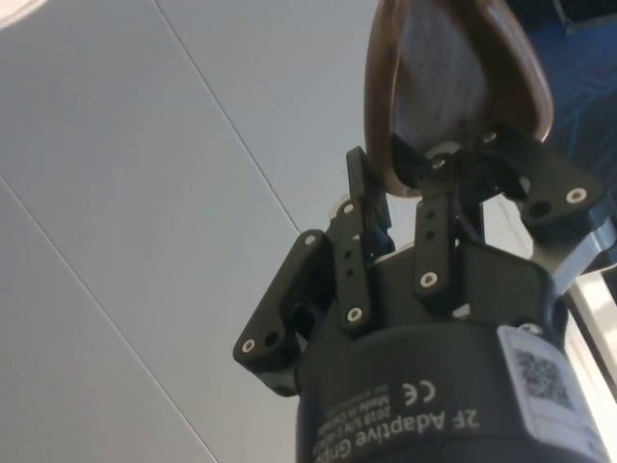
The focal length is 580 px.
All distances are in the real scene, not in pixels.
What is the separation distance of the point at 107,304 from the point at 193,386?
265mm

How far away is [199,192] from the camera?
1171 millimetres

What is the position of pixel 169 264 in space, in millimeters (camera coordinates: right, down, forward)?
(-287, 46, 1192)

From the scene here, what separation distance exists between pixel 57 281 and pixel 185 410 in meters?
0.396

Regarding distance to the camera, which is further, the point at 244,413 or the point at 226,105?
the point at 244,413

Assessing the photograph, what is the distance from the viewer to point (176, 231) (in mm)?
1178

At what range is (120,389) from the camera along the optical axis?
4.041 ft

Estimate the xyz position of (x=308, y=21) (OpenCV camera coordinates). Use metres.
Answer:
(-0.005, -0.430, 1.150)

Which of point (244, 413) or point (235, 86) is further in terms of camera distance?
point (244, 413)

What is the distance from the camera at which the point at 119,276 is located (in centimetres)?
116.8

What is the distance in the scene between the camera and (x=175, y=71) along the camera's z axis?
1.095 metres

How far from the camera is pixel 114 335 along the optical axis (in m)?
1.196

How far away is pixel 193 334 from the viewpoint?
1249 mm

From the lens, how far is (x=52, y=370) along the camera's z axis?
1177mm

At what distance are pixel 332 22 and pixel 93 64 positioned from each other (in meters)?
0.459

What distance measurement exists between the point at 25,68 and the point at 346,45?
0.594 metres

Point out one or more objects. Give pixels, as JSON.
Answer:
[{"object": "cup", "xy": [453, 83]}]

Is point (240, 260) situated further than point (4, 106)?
Yes
